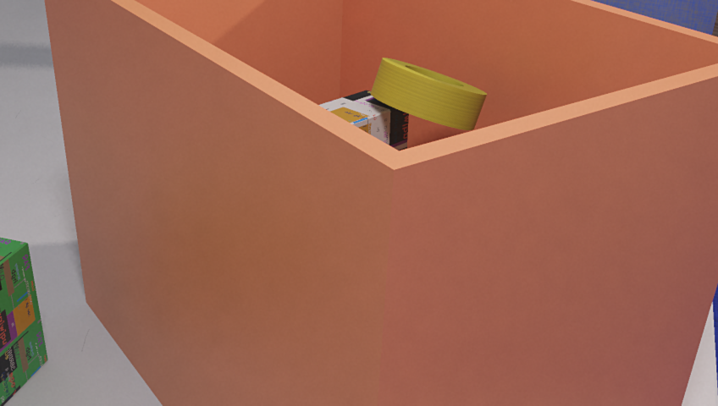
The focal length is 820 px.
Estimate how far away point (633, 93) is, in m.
0.282
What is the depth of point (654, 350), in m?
0.368
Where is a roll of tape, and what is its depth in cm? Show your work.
Pixel: (428, 94)
Edge pixels: (376, 77), (479, 112)
Size in pixels = √((479 - 376)² + (112 - 77)²) = 109 px
Actual size ≈ 5.4 cm
Distance = focal length · actual size / size in pixels = 820 · 5.4 / 109 = 40.6 cm
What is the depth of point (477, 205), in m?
0.248
